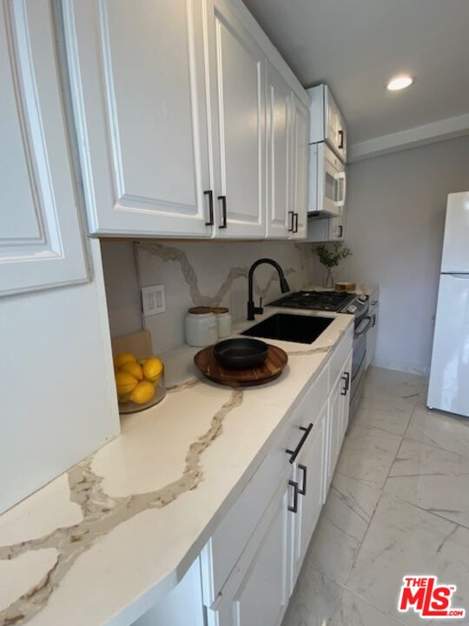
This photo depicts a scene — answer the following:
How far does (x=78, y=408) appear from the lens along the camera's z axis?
23.4 inches

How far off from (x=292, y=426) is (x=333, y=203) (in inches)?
67.8

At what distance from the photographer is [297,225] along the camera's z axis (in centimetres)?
157

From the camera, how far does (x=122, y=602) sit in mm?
359

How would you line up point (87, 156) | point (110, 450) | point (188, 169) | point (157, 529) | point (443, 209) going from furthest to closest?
point (443, 209), point (188, 169), point (110, 450), point (87, 156), point (157, 529)

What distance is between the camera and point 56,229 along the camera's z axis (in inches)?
20.4

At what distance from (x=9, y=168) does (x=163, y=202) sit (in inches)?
12.3

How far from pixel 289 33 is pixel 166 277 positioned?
1203 mm

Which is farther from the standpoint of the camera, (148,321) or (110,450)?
(148,321)

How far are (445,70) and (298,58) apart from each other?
89 centimetres

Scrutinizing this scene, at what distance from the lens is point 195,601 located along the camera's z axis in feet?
1.70

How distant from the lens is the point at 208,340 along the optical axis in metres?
1.24

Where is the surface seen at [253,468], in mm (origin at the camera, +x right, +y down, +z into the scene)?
(39, 325, 606)

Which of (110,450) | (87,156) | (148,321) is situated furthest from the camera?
(148,321)

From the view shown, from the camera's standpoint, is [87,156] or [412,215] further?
[412,215]

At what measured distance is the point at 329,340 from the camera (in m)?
1.31

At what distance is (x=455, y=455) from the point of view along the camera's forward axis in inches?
73.0

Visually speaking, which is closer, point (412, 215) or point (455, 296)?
point (455, 296)

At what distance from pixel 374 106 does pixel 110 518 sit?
2580mm

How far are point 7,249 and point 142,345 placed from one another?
0.63 m

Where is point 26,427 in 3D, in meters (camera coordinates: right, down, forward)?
(-0.37, 0.20, 0.51)

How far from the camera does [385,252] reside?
300 centimetres

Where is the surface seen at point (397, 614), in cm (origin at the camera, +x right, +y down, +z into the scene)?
(60, 111, 106)
